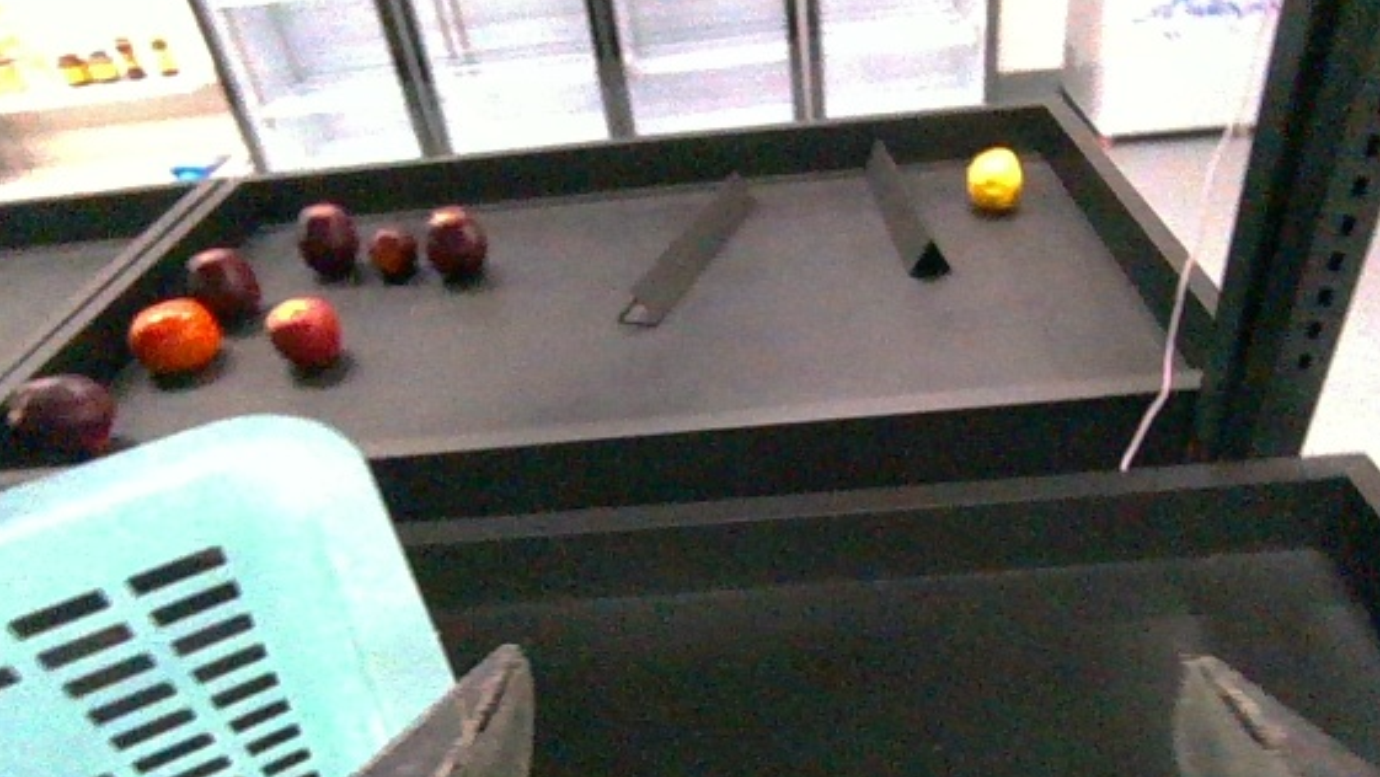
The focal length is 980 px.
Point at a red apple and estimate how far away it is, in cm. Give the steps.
Position in the image: (303, 323)
Edge pixels: (269, 333), (340, 333)
Size in the image = 340 - 269 = 71 px
Physical size ~ 7.1 cm
Distance from the camera = focal length * physical size / size in the image = 980 * 7.1 / 71 = 98.0 cm
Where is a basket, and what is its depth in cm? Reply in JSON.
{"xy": [212, 630], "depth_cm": 29.0}
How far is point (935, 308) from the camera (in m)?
1.031
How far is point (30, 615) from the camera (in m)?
0.268
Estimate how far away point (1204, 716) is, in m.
0.097
